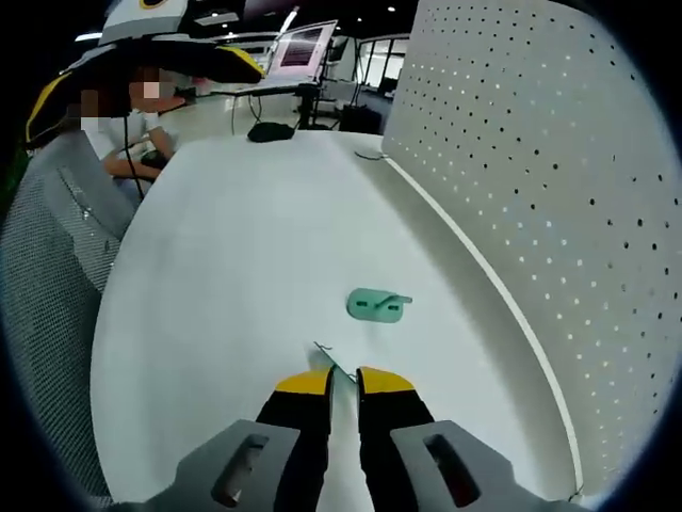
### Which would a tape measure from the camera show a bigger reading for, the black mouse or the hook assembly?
the black mouse

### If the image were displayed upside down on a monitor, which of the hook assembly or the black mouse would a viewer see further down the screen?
the black mouse

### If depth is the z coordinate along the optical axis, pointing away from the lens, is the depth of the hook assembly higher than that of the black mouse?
no

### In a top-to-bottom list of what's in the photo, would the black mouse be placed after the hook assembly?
no

